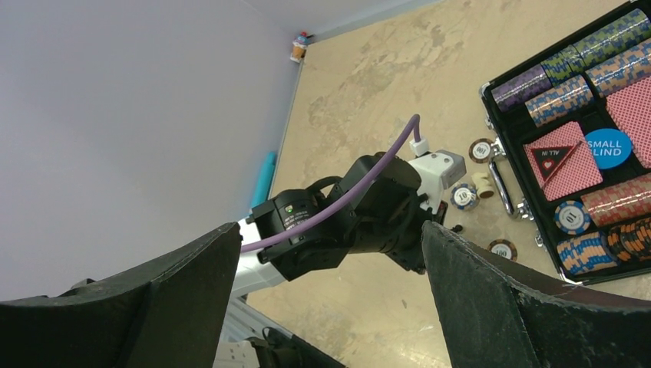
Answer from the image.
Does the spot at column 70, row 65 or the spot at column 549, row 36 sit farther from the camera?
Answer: the spot at column 70, row 65
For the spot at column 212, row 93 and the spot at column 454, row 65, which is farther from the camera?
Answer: the spot at column 212, row 93
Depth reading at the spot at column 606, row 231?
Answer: about 365 mm
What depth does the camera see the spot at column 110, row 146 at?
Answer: about 659 mm
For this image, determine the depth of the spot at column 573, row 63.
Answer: about 411 mm
